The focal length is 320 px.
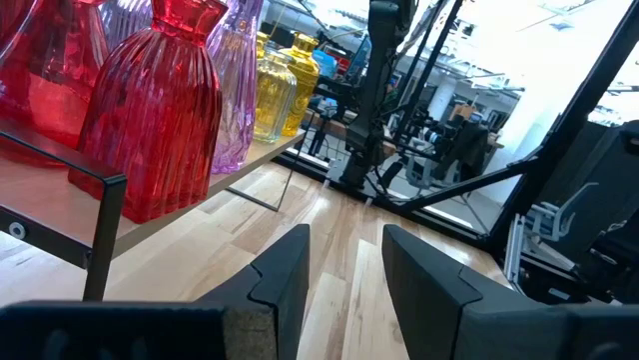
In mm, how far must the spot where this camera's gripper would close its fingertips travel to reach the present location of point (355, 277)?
367

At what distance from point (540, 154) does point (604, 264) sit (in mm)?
310

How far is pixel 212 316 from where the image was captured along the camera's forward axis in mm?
34

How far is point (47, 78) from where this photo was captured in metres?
0.160

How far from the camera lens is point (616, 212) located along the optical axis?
3.123 meters

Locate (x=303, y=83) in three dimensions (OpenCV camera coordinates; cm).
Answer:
(-2.3, -12.3, 40.1)

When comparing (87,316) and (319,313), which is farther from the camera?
(319,313)

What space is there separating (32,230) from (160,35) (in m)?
0.102

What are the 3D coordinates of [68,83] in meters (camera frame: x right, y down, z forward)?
(-0.131, -0.051, 0.165)

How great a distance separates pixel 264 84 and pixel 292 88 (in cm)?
3.2

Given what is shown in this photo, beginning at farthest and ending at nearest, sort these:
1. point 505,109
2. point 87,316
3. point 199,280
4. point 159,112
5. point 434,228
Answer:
point 505,109
point 434,228
point 199,280
point 159,112
point 87,316

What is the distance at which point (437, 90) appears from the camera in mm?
4552

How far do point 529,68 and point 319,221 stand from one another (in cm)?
464.4

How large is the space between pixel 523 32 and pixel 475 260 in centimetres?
459.6

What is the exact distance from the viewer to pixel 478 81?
14.350 feet

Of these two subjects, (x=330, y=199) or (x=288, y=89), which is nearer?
(x=288, y=89)

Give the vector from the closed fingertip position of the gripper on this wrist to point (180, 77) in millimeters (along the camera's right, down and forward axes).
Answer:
(-78, -69, 44)

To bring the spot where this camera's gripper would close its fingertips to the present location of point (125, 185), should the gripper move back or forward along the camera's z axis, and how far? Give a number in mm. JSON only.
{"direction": "forward", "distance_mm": 21}

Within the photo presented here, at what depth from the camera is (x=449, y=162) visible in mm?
2795

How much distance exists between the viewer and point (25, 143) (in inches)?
5.04

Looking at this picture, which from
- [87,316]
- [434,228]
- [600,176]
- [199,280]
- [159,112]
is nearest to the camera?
[87,316]

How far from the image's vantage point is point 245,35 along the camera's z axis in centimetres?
23.0

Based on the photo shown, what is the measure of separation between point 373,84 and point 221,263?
465mm

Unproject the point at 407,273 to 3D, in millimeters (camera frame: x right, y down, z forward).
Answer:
(22, 23, 83)

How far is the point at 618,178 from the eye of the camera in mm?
3154

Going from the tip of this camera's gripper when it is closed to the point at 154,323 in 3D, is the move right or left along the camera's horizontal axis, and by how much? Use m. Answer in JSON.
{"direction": "left", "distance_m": 0.028}

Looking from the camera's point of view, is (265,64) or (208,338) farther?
(265,64)
